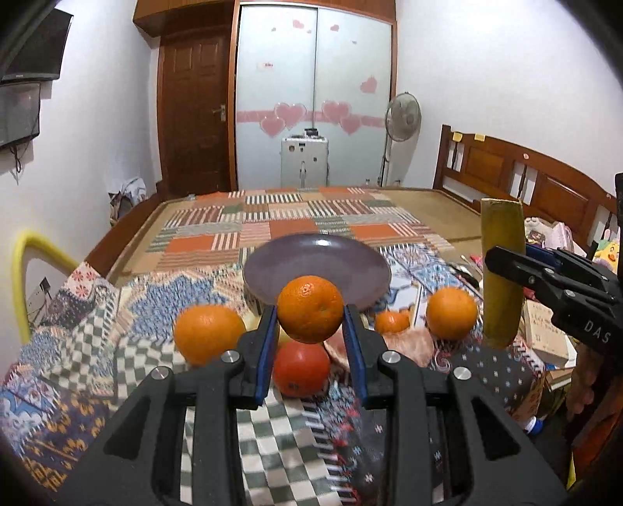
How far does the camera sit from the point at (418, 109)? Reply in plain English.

Around 61.9 in.

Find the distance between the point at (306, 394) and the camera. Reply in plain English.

Somewhere near 6.5 in.

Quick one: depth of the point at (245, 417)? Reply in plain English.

Estimated at 6.1 in.

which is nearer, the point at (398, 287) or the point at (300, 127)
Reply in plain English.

the point at (398, 287)

